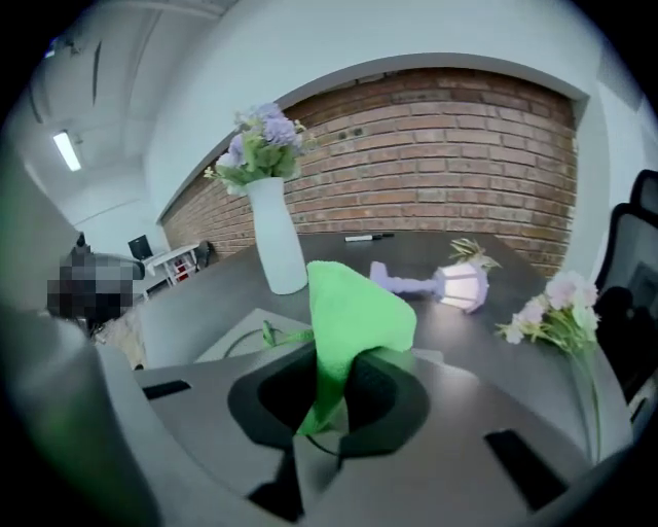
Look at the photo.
Need the closer of the cloth at (354, 308) and point (448, 296) to the camera.
Answer: the cloth at (354, 308)
Depth estimate for point (357, 136), please.
Answer: 53.7 centimeters
Does point (400, 146) fall at a range of less than 90 centimeters from the camera?
Answer: yes
